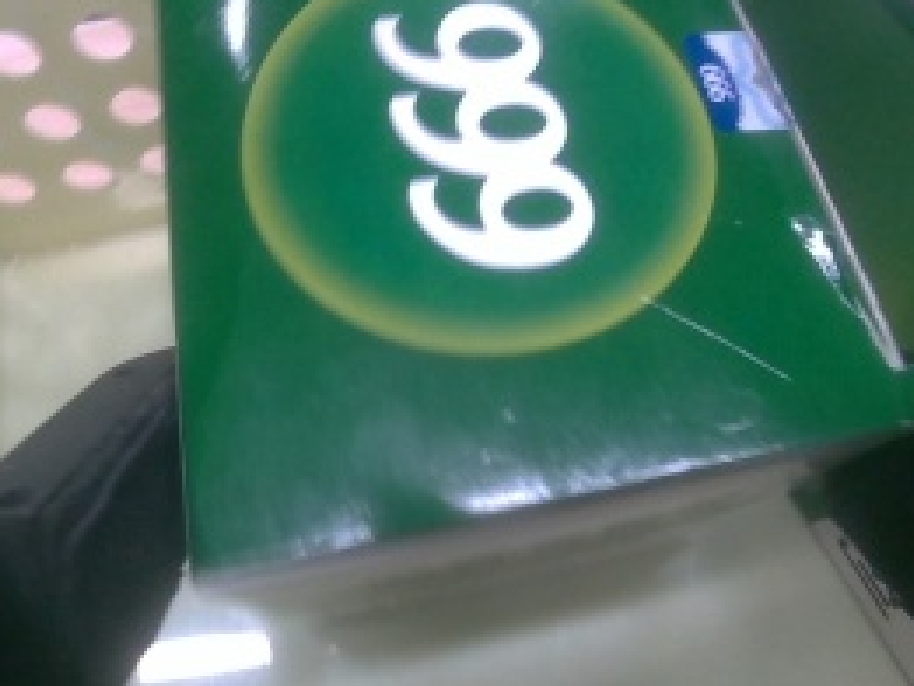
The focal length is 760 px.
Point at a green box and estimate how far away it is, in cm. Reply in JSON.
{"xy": [527, 309], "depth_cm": 7.3}
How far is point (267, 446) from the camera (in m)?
0.068
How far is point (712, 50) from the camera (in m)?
0.084
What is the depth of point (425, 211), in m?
0.076
